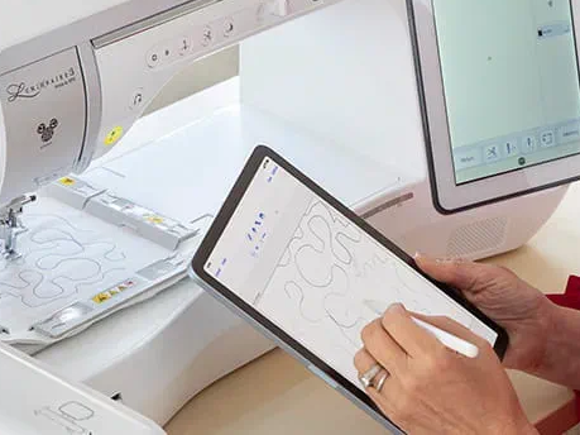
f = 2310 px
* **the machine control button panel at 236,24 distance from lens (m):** 1.88
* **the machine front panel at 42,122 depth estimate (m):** 1.75
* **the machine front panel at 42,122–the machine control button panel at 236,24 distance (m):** 0.21
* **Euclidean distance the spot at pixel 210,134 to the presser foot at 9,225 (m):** 0.31
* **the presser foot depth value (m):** 1.91
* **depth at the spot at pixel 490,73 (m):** 2.08
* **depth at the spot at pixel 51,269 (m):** 1.92
